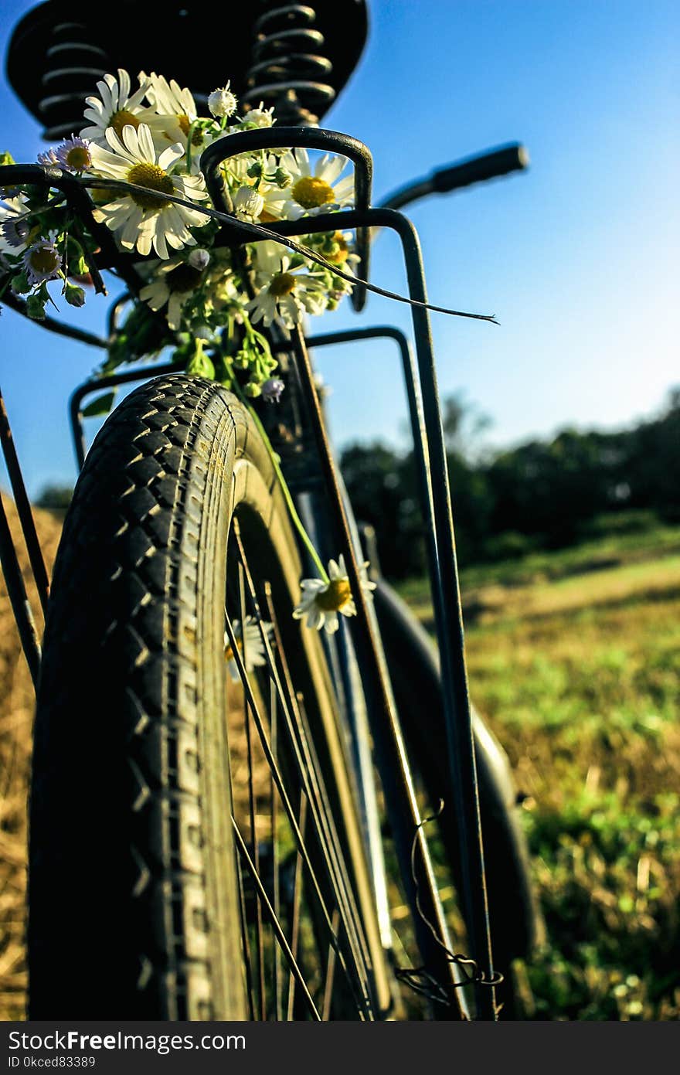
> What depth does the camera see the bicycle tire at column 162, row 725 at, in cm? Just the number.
35.2
